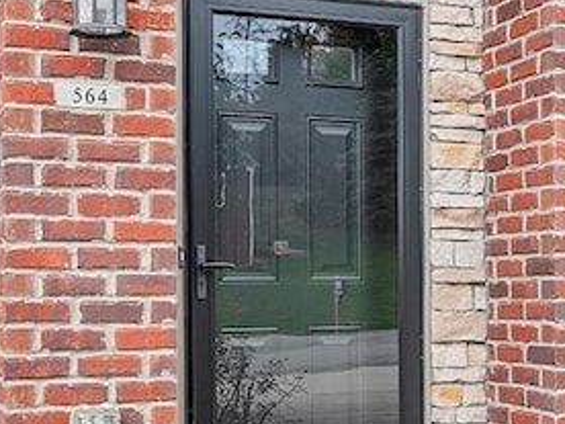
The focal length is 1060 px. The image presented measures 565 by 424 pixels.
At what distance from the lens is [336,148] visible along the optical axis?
3815mm

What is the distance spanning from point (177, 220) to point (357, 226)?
0.82m

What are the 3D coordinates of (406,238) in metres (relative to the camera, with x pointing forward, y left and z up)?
(3.83, -0.45, -0.10)

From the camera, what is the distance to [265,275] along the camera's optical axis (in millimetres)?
3678

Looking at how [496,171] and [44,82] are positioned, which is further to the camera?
[496,171]

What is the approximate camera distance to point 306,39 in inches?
149

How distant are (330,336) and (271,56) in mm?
1010

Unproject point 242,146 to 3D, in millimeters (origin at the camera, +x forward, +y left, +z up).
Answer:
(3668, 137, 223)

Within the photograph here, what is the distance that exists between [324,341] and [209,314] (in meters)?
0.46

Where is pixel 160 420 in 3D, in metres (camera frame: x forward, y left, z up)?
(3.07, 0.36, -0.61)

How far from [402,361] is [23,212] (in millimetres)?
1523

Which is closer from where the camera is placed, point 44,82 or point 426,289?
point 44,82

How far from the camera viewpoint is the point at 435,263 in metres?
3.86

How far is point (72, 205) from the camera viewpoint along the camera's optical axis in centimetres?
303

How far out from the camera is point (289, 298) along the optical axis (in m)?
3.72

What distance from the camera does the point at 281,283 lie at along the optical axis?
12.2 feet

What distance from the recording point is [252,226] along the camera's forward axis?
3.67 m

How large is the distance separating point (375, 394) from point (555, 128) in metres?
1.14

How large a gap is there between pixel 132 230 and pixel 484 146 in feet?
4.89

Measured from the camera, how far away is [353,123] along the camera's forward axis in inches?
151
